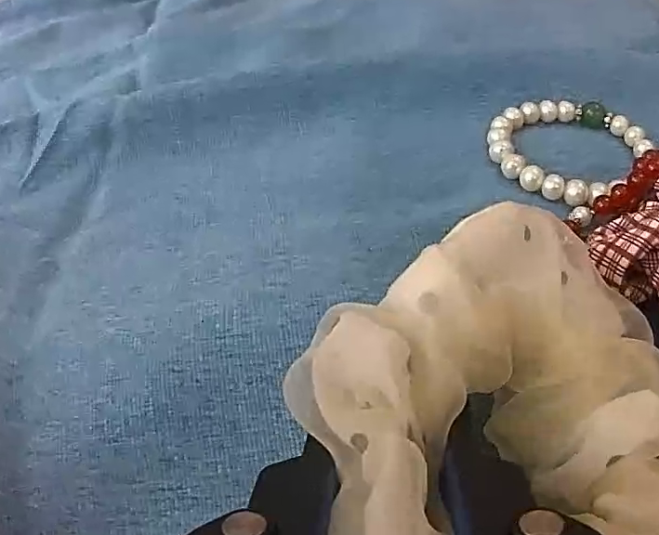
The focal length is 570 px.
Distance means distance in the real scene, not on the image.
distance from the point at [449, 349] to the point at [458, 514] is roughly 37 mm
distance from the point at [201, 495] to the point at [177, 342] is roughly 49 mm
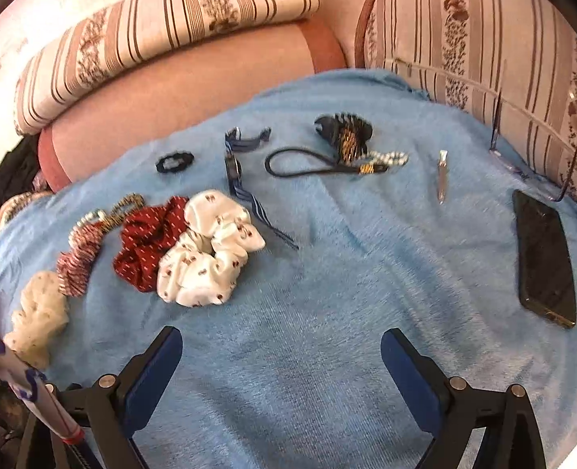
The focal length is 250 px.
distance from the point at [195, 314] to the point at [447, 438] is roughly 166 mm
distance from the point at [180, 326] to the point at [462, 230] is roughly 239 mm
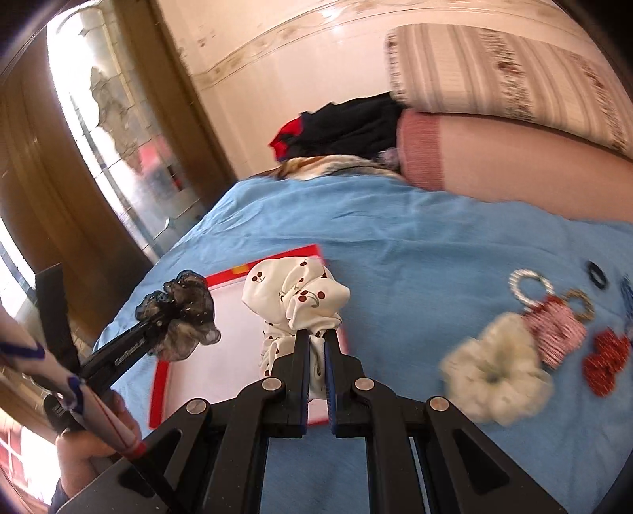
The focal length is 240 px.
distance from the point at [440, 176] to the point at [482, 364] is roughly 422 mm
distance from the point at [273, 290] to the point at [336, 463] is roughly 174 mm
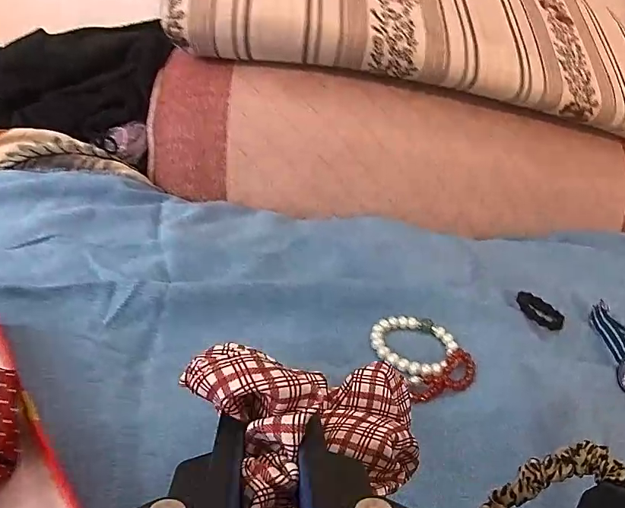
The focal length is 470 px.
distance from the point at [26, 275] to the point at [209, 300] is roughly 168 mm
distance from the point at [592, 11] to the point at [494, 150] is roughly 363 mm
